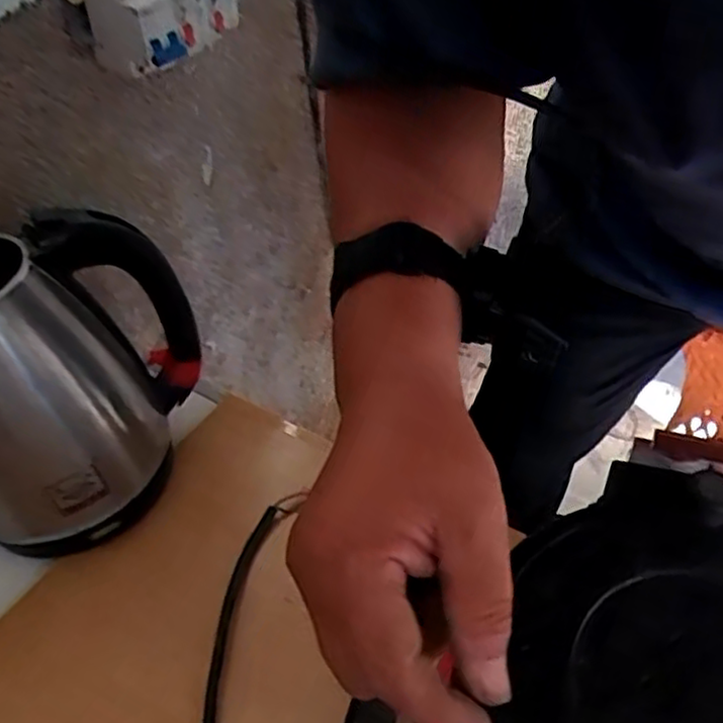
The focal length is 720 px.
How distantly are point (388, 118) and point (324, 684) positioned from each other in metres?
0.351

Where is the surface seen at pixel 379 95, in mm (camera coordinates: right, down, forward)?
(9, -131, 360)

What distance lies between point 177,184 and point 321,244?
0.307 m

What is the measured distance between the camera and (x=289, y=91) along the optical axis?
837 mm

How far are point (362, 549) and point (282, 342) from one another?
78.4 cm

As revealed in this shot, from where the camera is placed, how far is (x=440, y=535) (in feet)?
0.826

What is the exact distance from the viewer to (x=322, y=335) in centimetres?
114.6

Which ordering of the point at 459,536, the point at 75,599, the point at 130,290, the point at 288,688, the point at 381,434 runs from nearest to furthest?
the point at 459,536, the point at 381,434, the point at 288,688, the point at 75,599, the point at 130,290

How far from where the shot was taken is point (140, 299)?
758 millimetres

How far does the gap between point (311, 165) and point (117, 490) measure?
20.31 inches

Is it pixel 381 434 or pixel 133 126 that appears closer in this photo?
pixel 381 434

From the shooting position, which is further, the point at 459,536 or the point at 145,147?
the point at 145,147

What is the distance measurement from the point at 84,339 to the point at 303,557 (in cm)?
29.3

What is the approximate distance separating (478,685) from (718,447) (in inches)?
29.73

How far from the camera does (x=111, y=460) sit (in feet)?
1.734

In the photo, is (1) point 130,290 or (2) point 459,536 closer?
(2) point 459,536

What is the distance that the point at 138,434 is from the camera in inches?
21.54

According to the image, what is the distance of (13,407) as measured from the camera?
0.472 meters

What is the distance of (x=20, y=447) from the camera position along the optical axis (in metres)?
0.475

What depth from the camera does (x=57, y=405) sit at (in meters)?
0.490

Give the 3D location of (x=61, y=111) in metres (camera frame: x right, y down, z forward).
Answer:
(-0.246, -0.205, 0.615)

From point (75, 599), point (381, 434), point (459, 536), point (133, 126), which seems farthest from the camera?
point (133, 126)

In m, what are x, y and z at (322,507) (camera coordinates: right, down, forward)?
(-0.015, 0.057, 0.284)
